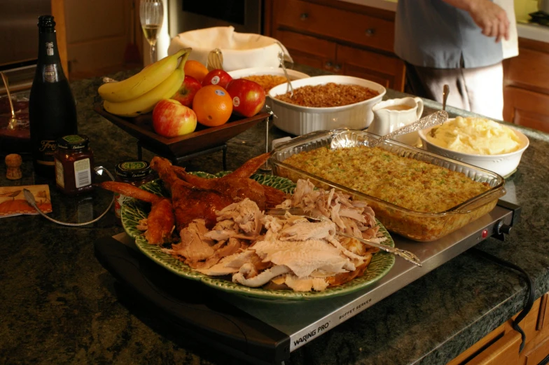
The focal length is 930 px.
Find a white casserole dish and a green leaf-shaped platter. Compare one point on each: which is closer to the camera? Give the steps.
White casserole dish: pixel (323, 115), depth ≈ 190.4 cm
Green leaf-shaped platter: pixel (226, 283), depth ≈ 127.3 cm
Depths: 127.3 < 190.4
Closer: green leaf-shaped platter
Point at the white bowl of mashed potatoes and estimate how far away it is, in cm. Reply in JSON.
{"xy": [477, 143], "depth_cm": 173.6}
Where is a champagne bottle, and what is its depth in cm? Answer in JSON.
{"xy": [50, 101], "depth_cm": 169.4}
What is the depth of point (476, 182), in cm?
157.7
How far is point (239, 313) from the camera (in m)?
1.286
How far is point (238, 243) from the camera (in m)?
1.338
